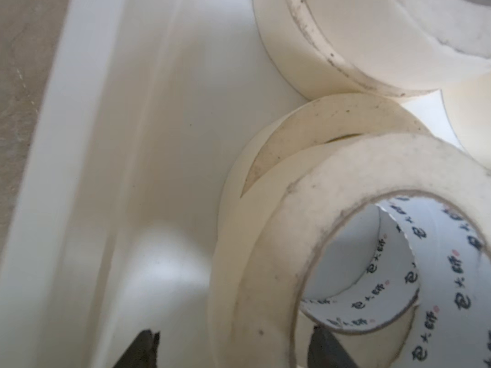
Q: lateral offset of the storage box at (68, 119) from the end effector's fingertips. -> 3.2 cm to the left
